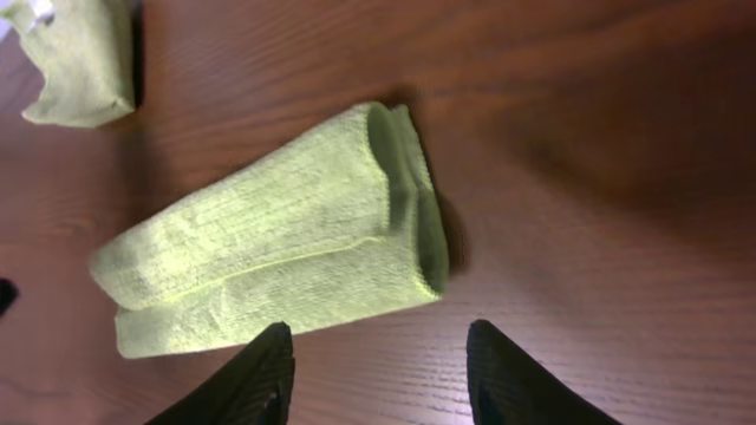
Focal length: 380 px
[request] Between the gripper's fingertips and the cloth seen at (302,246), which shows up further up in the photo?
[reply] The cloth seen at (302,246) is further up in the photo.
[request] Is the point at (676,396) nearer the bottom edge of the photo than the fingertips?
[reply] Yes.
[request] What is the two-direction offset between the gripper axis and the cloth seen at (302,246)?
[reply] It's 4.0 centimeters to the left and 3.4 centimeters down in the gripper's frame.
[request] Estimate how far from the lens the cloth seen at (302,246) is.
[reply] Looks like 21.1 centimeters.
